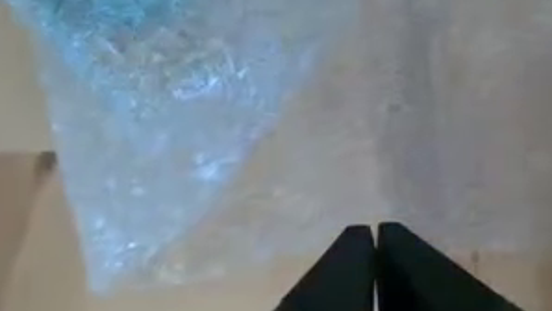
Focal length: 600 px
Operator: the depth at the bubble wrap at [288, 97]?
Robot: Close to 27.0 centimeters.
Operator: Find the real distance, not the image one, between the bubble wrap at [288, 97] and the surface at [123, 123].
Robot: Roughly 7.1 centimeters in a straight line.
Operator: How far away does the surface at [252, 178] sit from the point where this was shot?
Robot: That's 26.1 centimeters.
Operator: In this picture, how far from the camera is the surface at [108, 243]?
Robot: I'd say 24.1 centimeters.
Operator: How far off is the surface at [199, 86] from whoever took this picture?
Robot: Its depth is about 26.0 centimeters.
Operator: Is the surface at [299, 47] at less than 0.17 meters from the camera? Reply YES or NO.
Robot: NO.
